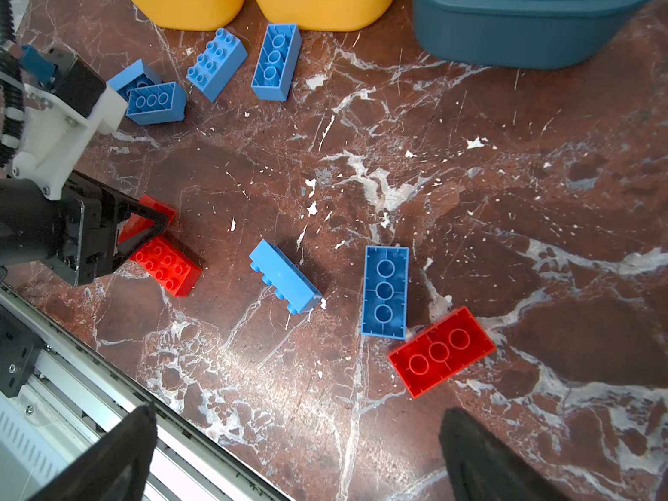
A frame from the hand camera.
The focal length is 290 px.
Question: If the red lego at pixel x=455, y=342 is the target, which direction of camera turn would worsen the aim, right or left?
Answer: left

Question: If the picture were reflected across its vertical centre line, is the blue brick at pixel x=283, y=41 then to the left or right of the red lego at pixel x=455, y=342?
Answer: right

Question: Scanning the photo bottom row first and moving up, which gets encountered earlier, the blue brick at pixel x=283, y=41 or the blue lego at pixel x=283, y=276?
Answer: the blue lego

